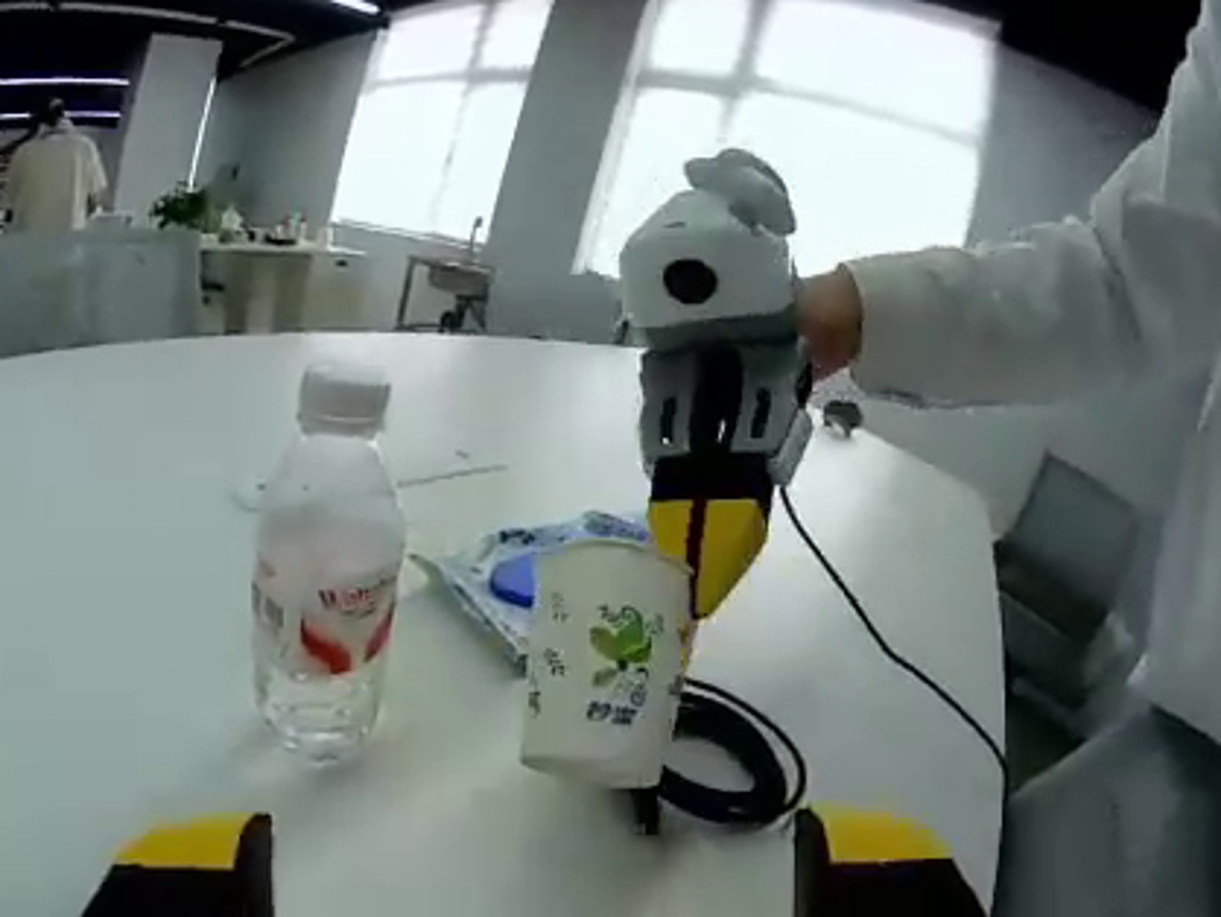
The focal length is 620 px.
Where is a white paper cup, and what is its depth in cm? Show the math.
Pixel: (611, 620)
Edges: (590, 784), (619, 541)
Size in pixels = √((619 − 590)² + (784 − 541)²) = 245 px
Actual size ≈ 8.8 cm
Depth = focal length × actual size / size in pixels = 620 × 8.8 / 245 = 22.3 cm
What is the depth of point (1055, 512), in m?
1.406
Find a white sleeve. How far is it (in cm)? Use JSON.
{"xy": [968, 299], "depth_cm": 25.4}
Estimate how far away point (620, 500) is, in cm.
65.0
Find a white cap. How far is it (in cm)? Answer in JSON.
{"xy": [346, 395], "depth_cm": 19.4}
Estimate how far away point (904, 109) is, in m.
1.704
